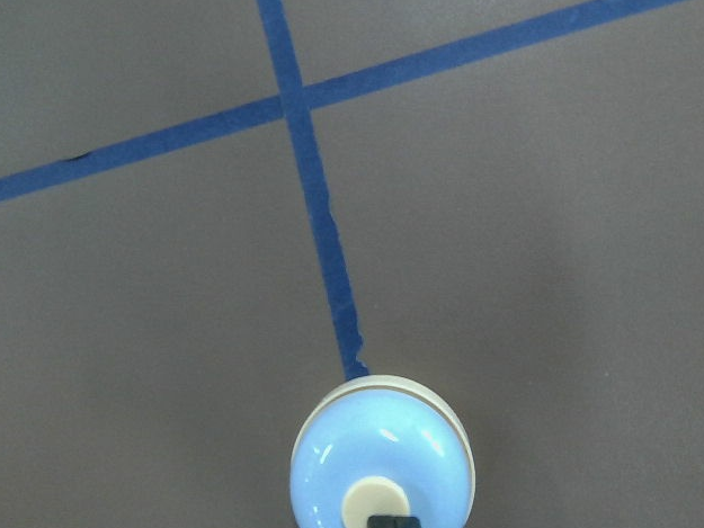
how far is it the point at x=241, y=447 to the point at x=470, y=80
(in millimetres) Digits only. 169
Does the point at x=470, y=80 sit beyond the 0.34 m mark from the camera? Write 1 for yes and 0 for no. 0
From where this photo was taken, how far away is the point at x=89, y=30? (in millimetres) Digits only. 221
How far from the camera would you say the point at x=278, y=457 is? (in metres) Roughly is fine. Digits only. 0.20
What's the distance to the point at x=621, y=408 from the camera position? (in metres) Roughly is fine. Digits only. 0.19
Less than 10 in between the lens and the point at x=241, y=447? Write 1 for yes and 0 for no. 1
